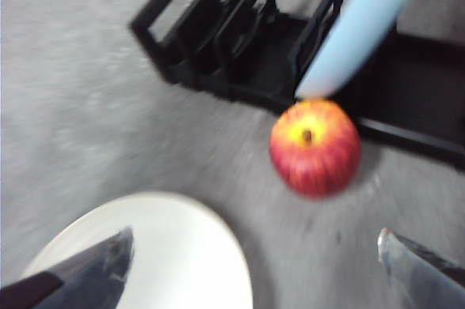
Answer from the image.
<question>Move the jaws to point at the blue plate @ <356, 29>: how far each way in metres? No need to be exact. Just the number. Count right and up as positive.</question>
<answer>+0.05, +0.07</answer>
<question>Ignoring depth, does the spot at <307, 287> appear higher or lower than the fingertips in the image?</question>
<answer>lower</answer>
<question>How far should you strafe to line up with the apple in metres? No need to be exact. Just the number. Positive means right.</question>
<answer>+0.04</answer>
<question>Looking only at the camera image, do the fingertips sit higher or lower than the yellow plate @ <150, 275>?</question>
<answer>higher</answer>
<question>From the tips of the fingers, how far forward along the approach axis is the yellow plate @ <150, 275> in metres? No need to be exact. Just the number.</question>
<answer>0.13</answer>
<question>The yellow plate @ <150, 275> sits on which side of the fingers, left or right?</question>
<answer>left</answer>
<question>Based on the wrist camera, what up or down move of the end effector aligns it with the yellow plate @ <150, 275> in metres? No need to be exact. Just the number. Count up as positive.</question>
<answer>-0.12</answer>
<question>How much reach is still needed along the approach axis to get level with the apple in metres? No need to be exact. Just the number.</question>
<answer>0.12</answer>
